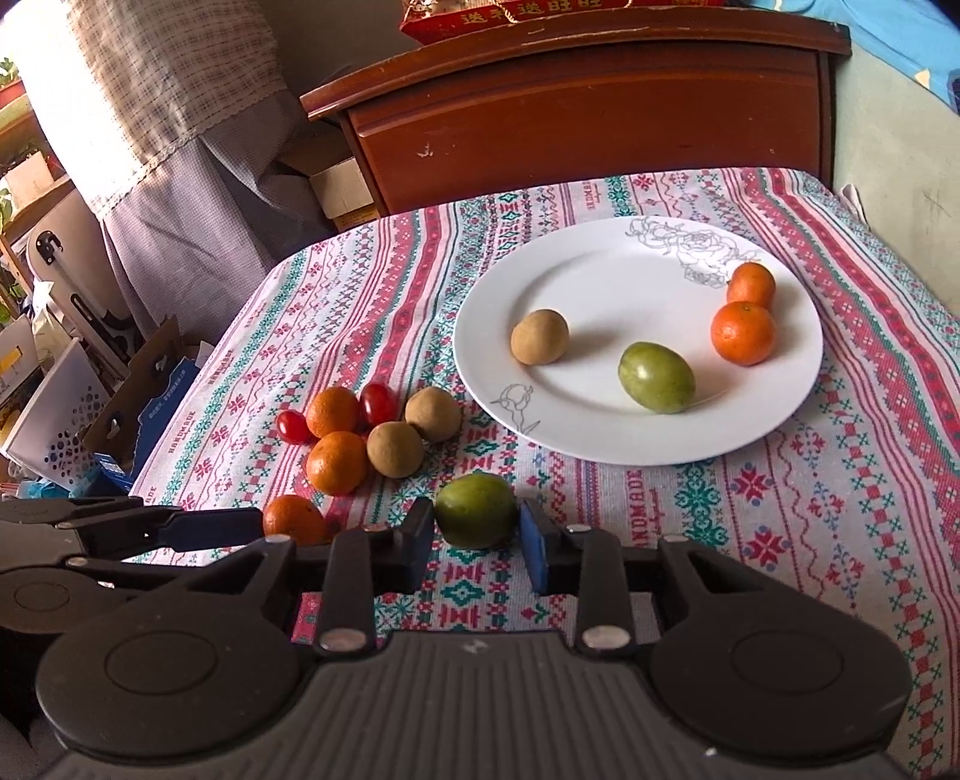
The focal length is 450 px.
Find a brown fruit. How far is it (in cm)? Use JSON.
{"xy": [395, 448], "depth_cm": 19.8}
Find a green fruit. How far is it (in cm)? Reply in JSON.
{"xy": [654, 375], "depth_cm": 17.5}
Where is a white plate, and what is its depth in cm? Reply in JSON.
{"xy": [624, 280], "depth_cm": 26.1}
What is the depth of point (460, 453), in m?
0.214
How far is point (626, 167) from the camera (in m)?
0.339
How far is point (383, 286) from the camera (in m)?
0.350
